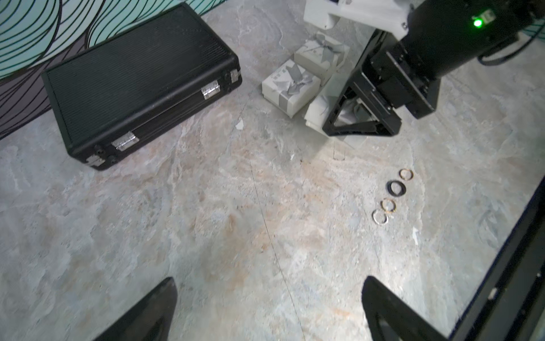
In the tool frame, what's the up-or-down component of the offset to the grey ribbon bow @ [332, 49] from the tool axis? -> 12 centimetres up
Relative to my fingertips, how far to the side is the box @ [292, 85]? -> 4 centimetres right
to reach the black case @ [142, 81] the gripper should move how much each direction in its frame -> 21 centimetres left, 7 centimetres up, 29 centimetres forward
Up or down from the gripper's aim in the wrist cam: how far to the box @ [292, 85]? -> 7 centimetres up
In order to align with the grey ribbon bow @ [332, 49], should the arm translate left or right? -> Right
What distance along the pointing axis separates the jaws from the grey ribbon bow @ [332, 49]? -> 35 centimetres
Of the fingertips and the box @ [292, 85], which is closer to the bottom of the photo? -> The fingertips
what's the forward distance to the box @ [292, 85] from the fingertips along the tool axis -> 29 centimetres
